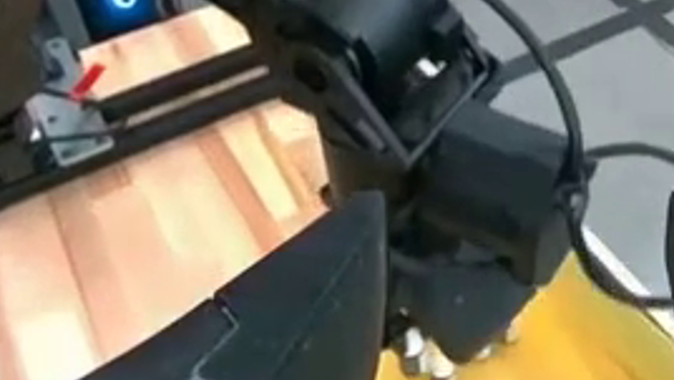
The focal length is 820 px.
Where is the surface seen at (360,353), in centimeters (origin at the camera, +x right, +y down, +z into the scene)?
(0.3, 1.7, 9.1)

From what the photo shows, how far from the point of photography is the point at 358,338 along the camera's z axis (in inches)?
3.50

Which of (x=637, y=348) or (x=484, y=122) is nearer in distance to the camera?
(x=484, y=122)

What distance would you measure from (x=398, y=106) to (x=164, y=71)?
0.578 metres

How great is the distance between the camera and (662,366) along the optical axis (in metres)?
0.589

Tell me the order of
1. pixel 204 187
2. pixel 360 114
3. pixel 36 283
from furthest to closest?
pixel 204 187
pixel 36 283
pixel 360 114

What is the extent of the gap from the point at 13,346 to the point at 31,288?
0.054m

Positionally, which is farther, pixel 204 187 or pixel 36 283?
pixel 204 187

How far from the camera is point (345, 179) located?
1.319 feet

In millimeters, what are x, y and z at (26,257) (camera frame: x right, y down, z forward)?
(-261, 55, 763)

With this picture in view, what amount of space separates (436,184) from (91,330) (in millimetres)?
429

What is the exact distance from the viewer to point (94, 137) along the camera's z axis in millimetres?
812

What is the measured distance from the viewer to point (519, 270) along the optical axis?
37.0 cm

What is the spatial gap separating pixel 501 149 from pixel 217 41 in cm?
62.4

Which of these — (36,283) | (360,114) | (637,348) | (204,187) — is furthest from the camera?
(204,187)

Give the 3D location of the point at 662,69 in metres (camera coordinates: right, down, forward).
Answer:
(0.857, -0.313, 2.046)

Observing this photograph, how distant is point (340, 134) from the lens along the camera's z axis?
36.3 cm

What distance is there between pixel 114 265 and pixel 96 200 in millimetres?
81

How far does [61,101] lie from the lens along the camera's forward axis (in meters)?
0.818

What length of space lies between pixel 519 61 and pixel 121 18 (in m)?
1.042

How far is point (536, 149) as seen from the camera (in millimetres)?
347

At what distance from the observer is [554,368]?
62.3 centimetres

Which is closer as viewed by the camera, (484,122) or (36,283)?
(484,122)
